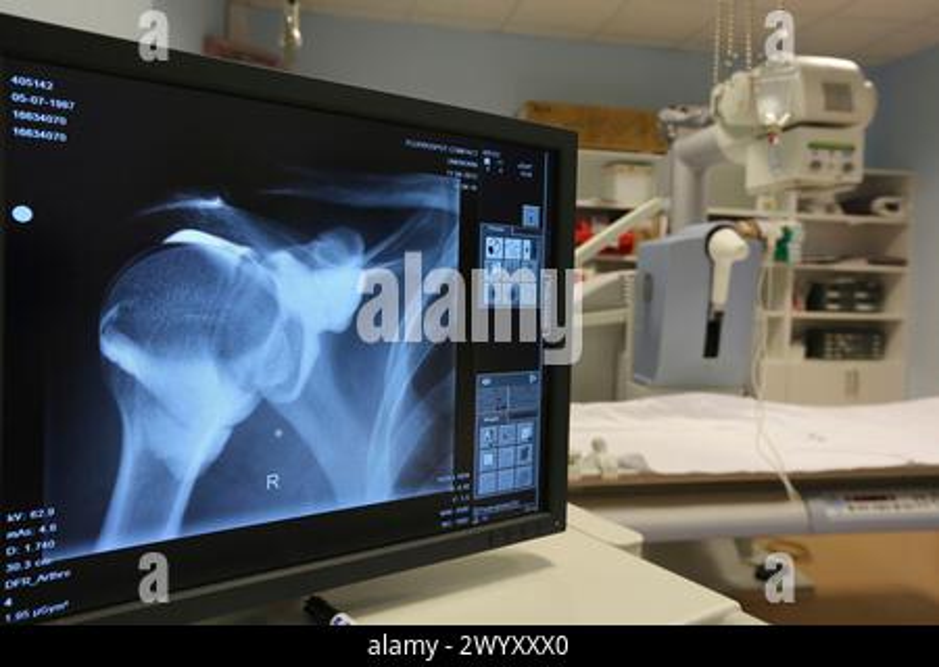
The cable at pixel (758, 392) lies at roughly 3.5 m from the camera.
